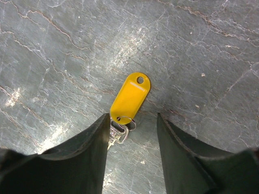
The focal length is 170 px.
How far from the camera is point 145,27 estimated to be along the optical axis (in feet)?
0.463

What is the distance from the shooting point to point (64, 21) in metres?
0.159

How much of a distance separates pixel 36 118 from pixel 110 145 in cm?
8.6

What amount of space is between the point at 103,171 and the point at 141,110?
0.200 ft

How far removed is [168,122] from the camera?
122mm

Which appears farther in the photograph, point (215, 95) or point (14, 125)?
point (14, 125)

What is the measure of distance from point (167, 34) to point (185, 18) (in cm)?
1.7

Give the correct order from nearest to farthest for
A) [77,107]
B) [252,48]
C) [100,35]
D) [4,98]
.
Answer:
1. [252,48]
2. [100,35]
3. [77,107]
4. [4,98]

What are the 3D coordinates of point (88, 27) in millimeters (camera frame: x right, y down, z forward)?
(-36, -61, 154)

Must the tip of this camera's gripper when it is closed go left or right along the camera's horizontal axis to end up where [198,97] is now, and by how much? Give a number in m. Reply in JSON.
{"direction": "right", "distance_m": 0.053}

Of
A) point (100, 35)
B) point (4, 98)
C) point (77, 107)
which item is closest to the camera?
point (100, 35)

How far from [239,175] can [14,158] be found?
0.165ft

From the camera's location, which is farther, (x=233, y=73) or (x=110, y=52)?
(x=110, y=52)

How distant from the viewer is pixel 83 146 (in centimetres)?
8.4

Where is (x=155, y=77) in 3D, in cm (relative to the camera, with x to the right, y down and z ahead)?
(2.2, -1.7, 14.7)

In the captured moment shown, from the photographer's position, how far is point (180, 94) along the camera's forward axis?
0.472 feet

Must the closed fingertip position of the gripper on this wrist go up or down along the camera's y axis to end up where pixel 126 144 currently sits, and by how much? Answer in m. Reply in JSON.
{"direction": "down", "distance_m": 0.028}

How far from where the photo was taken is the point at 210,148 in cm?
7.6

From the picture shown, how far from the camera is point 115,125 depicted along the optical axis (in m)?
0.163

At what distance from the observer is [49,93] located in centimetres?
17.8

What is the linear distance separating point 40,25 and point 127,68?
0.092m

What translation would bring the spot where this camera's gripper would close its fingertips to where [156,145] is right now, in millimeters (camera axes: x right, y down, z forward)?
(22, 26, 9)

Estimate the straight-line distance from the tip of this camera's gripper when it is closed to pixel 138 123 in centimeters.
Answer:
1.3

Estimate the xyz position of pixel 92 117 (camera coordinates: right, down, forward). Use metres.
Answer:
(-0.036, 0.020, 0.170)

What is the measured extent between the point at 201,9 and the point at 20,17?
0.165m

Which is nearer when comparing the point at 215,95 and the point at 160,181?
the point at 215,95

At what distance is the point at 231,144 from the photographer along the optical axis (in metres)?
0.141
